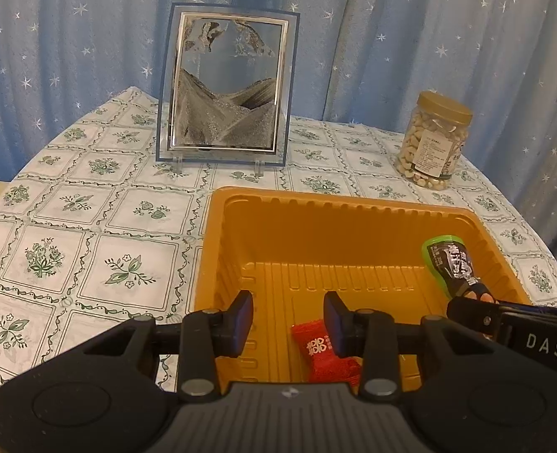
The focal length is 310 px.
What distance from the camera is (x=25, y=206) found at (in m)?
0.29

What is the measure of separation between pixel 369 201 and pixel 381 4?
0.52 m

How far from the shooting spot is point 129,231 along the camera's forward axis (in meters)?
0.29

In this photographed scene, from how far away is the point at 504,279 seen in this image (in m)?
0.23

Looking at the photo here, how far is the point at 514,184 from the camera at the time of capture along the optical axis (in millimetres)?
750

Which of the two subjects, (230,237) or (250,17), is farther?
(250,17)

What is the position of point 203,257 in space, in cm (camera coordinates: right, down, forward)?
(-5.0, 2.1, 20.4)

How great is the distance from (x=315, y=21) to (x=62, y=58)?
0.58m

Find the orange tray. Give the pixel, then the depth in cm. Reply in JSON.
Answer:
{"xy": [340, 208], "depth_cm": 27.3}

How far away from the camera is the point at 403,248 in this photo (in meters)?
0.30

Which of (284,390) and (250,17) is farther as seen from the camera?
(250,17)

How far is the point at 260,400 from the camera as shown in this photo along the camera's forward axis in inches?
2.23

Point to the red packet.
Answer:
(325, 351)

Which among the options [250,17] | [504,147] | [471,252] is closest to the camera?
[471,252]

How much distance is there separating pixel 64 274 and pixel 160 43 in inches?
20.36

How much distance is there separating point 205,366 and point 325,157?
449mm

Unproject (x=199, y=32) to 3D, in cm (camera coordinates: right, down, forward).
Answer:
(-10.5, -25.1, 34.1)

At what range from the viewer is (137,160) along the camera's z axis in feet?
1.30

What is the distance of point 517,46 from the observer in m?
0.56
